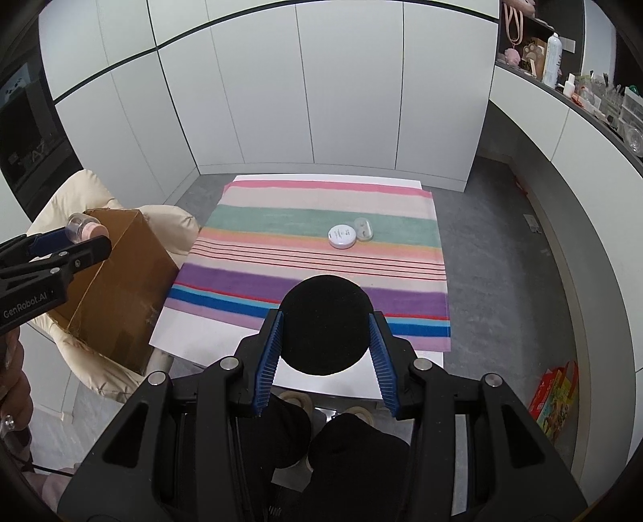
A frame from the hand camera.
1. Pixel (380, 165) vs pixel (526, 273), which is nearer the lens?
Pixel (526, 273).
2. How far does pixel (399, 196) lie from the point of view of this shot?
58.8cm.
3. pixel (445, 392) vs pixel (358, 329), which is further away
Pixel (358, 329).
